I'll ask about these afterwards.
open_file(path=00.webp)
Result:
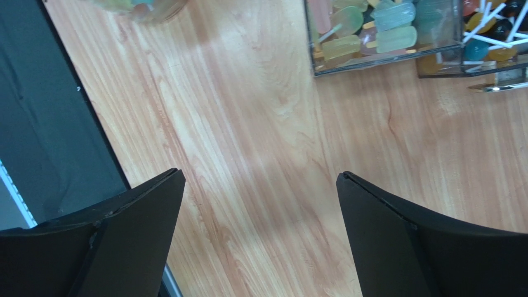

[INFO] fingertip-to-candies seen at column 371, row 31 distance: 14 cm
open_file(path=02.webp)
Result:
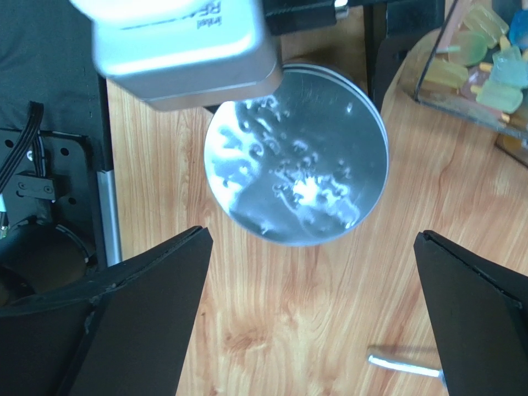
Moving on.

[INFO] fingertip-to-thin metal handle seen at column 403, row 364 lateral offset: right: 9 cm
